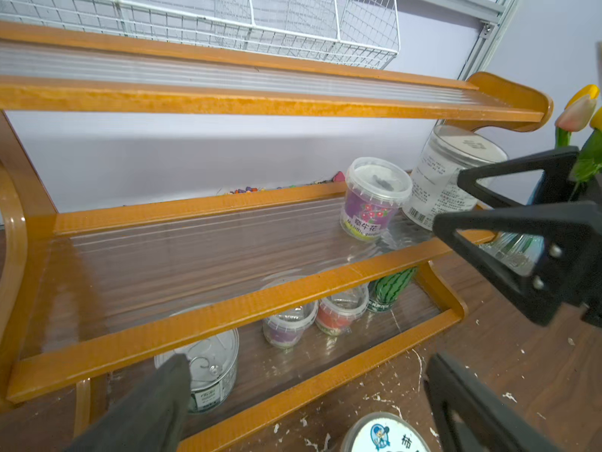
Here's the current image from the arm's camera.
Let me know the depth of the surface at [146, 45]. Report lengths in metres. Tell me briefly.
The surface at [146, 45] is at a depth of 0.175 metres.
What distance is the surface at [86, 356] from the camera at (metres)? Tell me briefly.
The surface at [86, 356] has a depth from the camera of 0.157 metres.
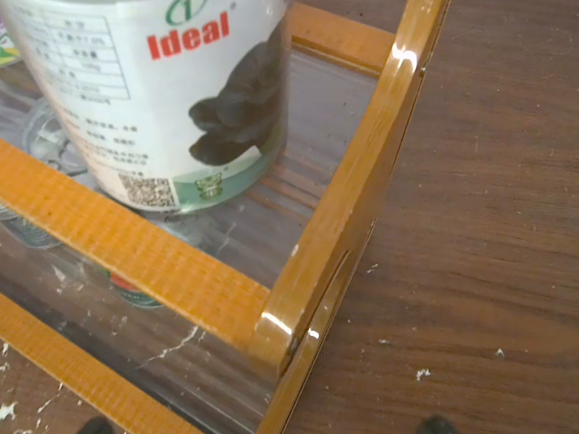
Let me know the depth of the surface at [36, 70]. Report lengths in metres. Tell me briefly.
The surface at [36, 70] is at a depth of 0.115 metres.
What distance is the surface at [64, 88] from the camera at (metres)? Tell me briefly.
The surface at [64, 88] has a depth from the camera of 0.114 metres.
